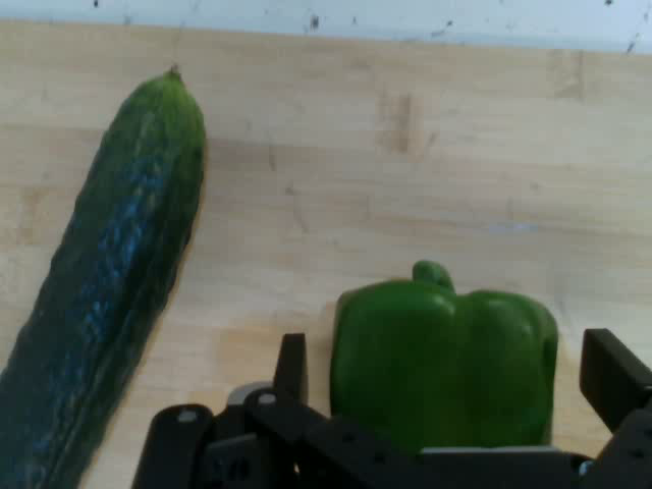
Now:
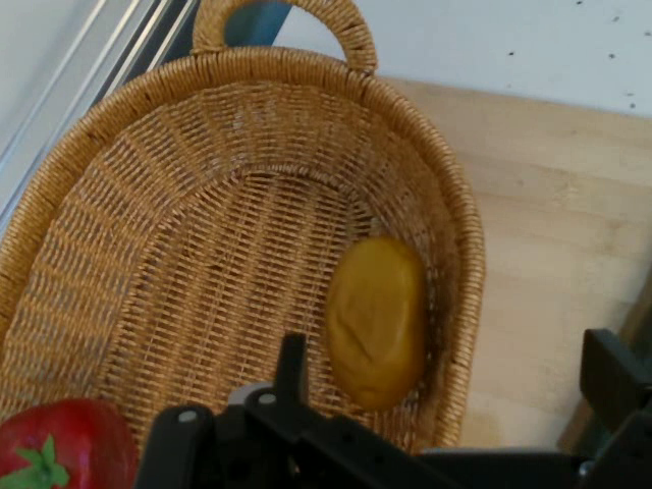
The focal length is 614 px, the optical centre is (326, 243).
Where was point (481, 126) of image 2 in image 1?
out of view
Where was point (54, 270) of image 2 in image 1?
out of view
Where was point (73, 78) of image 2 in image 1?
out of view
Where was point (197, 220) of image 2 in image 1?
out of view
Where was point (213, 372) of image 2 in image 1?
out of view
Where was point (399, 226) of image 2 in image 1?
out of view
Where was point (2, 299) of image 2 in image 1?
out of view
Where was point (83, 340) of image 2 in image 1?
out of view
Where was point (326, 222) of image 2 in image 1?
out of view
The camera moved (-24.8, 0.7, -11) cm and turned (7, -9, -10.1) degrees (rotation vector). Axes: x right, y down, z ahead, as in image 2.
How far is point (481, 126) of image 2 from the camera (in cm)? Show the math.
Match in image 1: out of view, so can't triangulate
Depth by eye ≈ 41.4 cm
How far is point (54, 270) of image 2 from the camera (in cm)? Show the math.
Match in image 1: out of view, so can't triangulate
Depth by eye ≈ 37.4 cm
